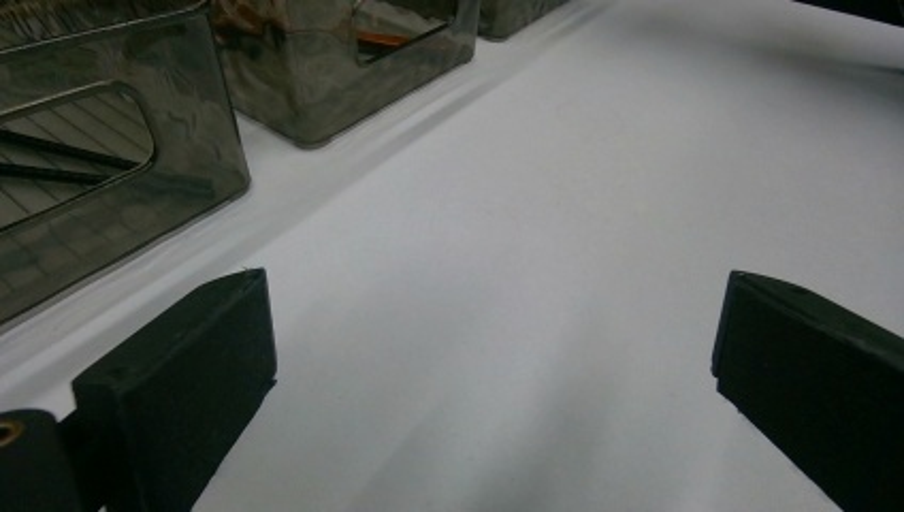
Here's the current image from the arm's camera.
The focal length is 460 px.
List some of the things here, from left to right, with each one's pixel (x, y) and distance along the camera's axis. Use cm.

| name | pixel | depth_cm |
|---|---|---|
| clear plastic bin | [118, 126] | 22.0 |
| clear plastic bin | [308, 71] | 20.1 |

